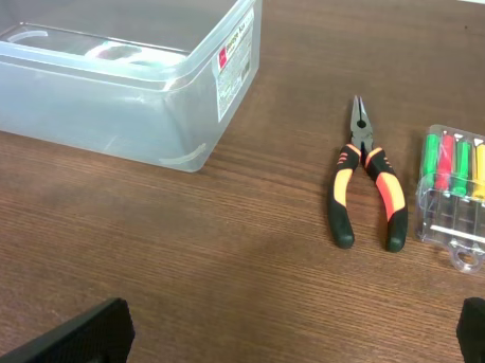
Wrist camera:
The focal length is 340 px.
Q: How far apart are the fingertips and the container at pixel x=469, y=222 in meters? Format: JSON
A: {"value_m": 0.194}
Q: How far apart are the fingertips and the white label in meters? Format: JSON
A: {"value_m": 0.224}
